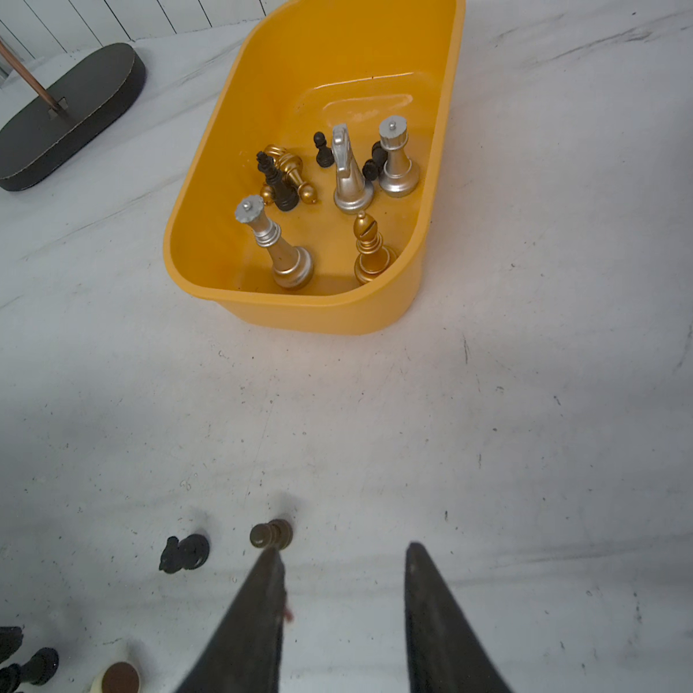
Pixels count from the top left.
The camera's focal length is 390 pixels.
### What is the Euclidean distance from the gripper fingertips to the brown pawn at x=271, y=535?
12.0 centimeters

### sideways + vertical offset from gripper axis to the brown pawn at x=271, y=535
left 3.7 centimeters, down 8.4 centimeters

